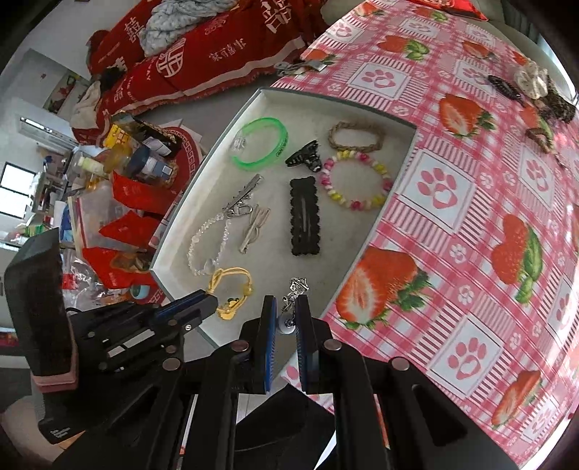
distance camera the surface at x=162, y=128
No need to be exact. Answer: ~56 cm
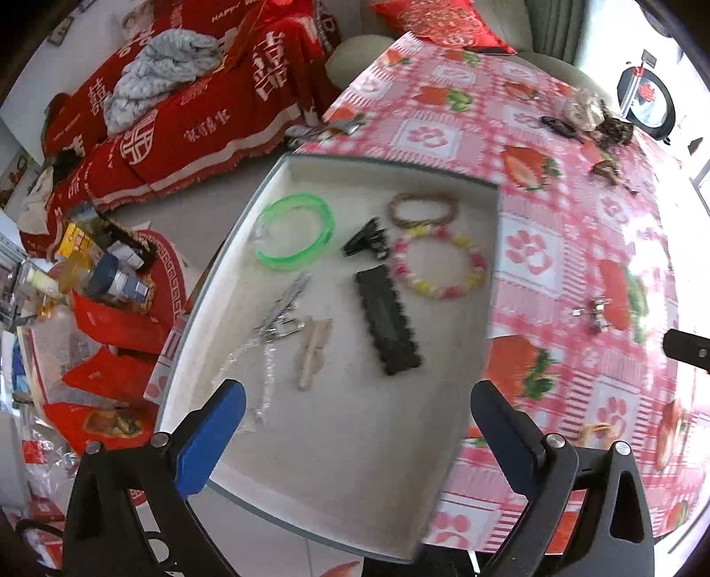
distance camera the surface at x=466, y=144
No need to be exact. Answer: ~26 cm
